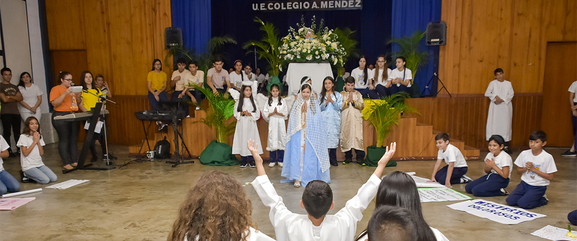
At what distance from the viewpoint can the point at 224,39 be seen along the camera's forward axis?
26.2 ft

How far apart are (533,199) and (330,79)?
2.74 meters

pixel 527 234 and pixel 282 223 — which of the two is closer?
pixel 282 223

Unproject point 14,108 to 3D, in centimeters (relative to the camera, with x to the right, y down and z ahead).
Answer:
(-484, -21, 677)

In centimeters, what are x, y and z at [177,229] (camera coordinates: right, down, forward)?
(-43, 42, 149)

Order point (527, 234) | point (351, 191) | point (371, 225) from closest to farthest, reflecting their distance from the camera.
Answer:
point (371, 225) < point (527, 234) < point (351, 191)

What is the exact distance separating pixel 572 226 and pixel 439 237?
8.82 feet

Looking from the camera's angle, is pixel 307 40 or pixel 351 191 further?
pixel 307 40

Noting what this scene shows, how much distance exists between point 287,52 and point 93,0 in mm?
4464

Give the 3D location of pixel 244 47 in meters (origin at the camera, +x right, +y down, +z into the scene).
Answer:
(-0.94, -1.55, 8.13)

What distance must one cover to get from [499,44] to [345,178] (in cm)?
435

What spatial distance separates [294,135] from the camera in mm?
4797

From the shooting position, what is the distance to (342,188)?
4691 millimetres

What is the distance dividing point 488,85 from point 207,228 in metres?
7.09

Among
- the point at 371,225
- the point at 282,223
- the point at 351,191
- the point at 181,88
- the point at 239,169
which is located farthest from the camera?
the point at 181,88

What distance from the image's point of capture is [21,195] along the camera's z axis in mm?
4508

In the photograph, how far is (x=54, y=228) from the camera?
3492 millimetres

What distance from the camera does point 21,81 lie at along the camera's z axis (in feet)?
22.9

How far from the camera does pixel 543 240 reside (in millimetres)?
3088

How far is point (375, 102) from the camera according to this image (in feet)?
20.0

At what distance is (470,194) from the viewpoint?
14.6 feet

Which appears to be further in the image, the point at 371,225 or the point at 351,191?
the point at 351,191

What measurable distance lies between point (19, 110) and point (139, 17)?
9.20 ft
